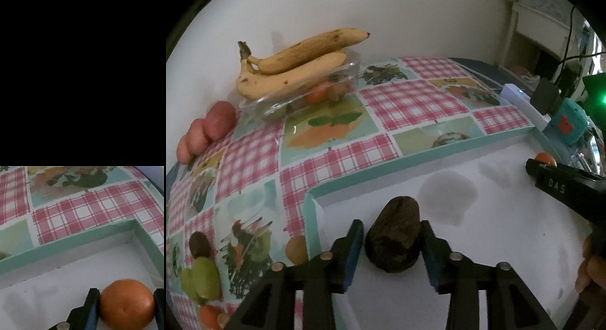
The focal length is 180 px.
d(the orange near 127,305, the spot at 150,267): 1.9 inches
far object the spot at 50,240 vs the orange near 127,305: the spot at 50,240
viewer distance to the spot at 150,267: 5.1 inches
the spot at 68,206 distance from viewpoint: 6.9 inches
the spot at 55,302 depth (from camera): 5.2 inches
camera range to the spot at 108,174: 7.9 inches
